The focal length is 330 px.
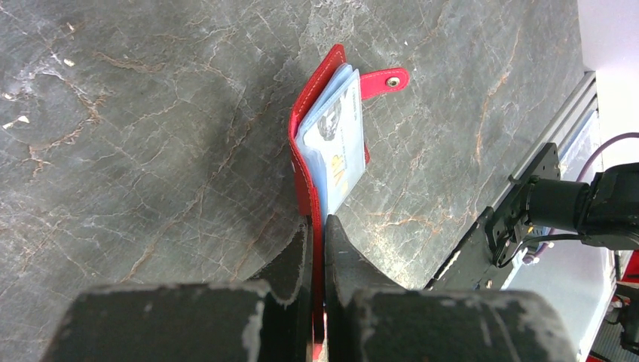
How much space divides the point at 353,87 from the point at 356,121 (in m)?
0.019

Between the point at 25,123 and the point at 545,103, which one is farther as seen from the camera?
the point at 545,103

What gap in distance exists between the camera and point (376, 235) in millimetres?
280

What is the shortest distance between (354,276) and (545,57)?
1.648 ft

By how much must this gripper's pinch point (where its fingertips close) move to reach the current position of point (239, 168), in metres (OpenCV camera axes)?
(-0.051, -0.027, 0.051)

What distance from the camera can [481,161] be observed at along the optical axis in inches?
14.53

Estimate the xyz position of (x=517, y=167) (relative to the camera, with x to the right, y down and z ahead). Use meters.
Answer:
(0.252, -0.020, 0.425)

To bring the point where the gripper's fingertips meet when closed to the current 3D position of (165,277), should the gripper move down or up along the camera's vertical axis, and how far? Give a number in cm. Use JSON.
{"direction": "down", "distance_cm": 3.5}

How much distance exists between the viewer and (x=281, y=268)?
0.285 ft

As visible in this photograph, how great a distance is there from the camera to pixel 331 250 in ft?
0.330

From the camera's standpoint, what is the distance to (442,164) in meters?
0.326

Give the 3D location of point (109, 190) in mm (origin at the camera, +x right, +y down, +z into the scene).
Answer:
(-108, 4, 162)

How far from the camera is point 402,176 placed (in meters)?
0.290

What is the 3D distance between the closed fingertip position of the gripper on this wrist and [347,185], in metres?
0.049

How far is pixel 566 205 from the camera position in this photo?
383mm

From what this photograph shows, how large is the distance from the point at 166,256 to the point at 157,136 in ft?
0.218

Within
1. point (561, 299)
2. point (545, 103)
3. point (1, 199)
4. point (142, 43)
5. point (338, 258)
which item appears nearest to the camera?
point (338, 258)

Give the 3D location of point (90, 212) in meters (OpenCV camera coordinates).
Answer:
(-0.115, 0.015, 0.158)

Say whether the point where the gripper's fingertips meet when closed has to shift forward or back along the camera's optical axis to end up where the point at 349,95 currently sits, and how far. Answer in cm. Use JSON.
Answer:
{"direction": "forward", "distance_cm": 3.3}

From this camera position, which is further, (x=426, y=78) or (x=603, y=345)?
(x=603, y=345)

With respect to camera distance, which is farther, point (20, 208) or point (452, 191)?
point (452, 191)

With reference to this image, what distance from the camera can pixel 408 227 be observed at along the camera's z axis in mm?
304

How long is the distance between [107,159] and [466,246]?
0.351m

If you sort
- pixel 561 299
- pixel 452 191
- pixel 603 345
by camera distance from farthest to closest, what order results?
1. pixel 603 345
2. pixel 561 299
3. pixel 452 191

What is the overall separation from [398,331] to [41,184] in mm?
179

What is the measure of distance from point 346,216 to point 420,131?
0.111m

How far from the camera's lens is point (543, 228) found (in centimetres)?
42.6
